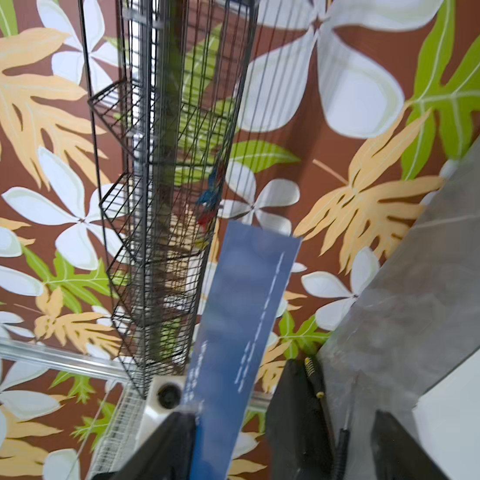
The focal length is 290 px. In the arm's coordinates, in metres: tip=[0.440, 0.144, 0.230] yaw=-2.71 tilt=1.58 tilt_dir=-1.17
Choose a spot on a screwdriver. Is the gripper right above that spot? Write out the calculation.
Screwdriver: pixel (349, 413)
Spot straight below the gripper: right of the image
Error right in the image ≈ -0.267 m
Error up in the image ≈ 0.267 m
Image right, in the arm's axes = (cos(yaw), sin(yaw)) = (cos(-2.71), sin(-2.71)) = (-0.908, -0.418)
Image up, in the arm's axes = (-sin(yaw), cos(yaw)) = (0.418, -0.908)
Move = error right × image right + error up × image up = -0.267 × (-0.908, -0.418) + 0.267 × (0.418, -0.908) = (0.354, -0.131) m
Target = tip + move = (0.440, 0.144) + (0.354, -0.131) = (0.794, 0.013) m
Distance to move = √(0.354² + (-0.131)²) = 0.377 m
Lined up (within 0.02 m)? 0.377 ≥ 0.02, so no
